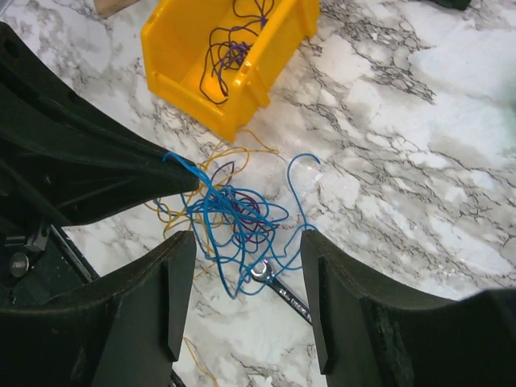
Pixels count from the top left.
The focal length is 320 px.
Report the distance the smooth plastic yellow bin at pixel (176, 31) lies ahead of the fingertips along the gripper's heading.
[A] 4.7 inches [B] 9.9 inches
[B] 9.9 inches

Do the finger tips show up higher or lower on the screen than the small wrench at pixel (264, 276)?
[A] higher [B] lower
[A] higher

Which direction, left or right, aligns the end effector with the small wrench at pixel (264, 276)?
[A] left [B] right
[B] right

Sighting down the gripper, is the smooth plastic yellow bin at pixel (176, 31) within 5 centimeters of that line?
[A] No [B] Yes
[A] No

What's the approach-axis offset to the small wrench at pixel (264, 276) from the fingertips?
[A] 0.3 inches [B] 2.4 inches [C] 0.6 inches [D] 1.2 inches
[B] 2.4 inches

